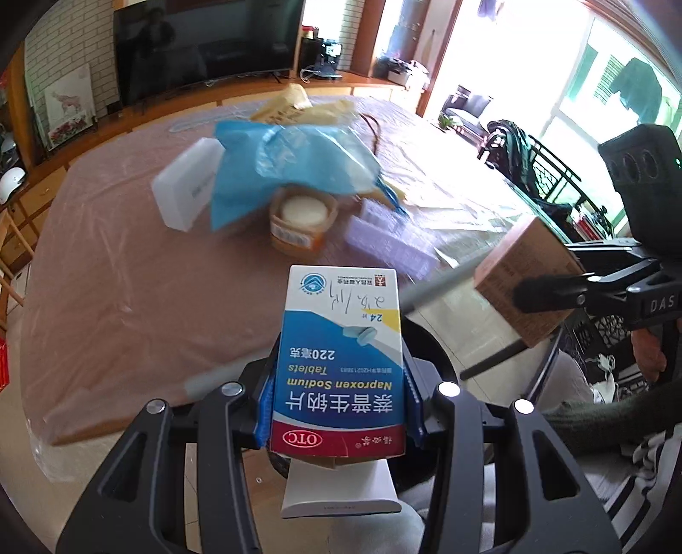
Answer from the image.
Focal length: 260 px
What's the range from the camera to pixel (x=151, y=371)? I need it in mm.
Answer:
The camera is separated from pixel (x=151, y=371) by 127 mm.
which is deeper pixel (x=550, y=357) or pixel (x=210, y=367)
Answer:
Between pixel (x=550, y=357) and pixel (x=210, y=367), the one lying at greater depth is pixel (x=550, y=357).
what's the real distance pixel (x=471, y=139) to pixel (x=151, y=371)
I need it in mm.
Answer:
Straight-line distance, pixel (x=471, y=139) to pixel (x=151, y=371): 3126 mm.
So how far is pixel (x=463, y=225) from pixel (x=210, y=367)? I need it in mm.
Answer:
Pixel (x=463, y=225) and pixel (x=210, y=367) sit about 273 mm from each other.
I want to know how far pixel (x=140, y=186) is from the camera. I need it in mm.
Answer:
From the lens, pixel (x=140, y=186) is about 218 mm away.
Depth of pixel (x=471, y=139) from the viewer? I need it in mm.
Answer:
From the lens, pixel (x=471, y=139) is about 2310 mm away.
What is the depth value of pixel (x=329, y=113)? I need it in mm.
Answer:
Seen from the camera, pixel (x=329, y=113) lies at a depth of 255 mm.
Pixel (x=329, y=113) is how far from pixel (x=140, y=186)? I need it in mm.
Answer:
The vector from pixel (x=140, y=186) to pixel (x=329, y=113) has a length of 230 mm.
